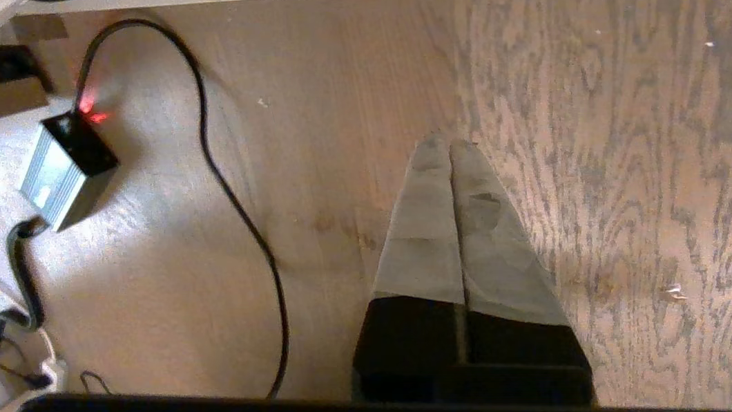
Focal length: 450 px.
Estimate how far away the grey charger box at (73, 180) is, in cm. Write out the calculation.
True size ~ 12.9 cm
Endpoints: (37, 137), (94, 204)
Size in the image = sqrt((94 - 37)**2 + (204 - 137)**2) = 88 px
Depth = focal length * true size / size in the image = 450 * 12.9 / 88 = 66.0 cm
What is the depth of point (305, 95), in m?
0.45
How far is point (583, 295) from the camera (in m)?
0.40
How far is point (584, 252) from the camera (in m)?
0.38
